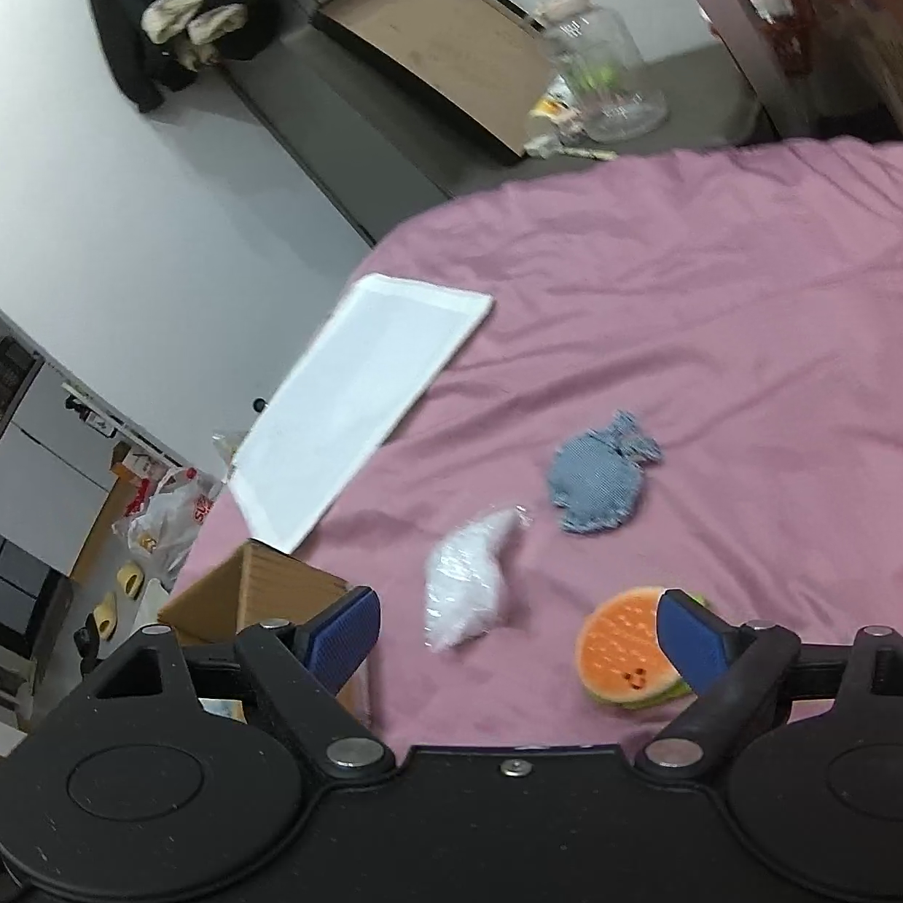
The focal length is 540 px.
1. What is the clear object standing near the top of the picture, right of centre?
A transparent jar
2. What's the as-the-crow-flies distance from the white bag at <468, 582> to the orange plush at <622, 644>? [centimeters]
9.5
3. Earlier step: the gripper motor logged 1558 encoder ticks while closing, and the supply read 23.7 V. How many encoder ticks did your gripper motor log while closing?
1558 encoder ticks
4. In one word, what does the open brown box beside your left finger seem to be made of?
Cardboard
5. Can you estimate how long the white bag at <468, 582> is? [centimeters]
7.6
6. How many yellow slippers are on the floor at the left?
There are two yellow slippers.
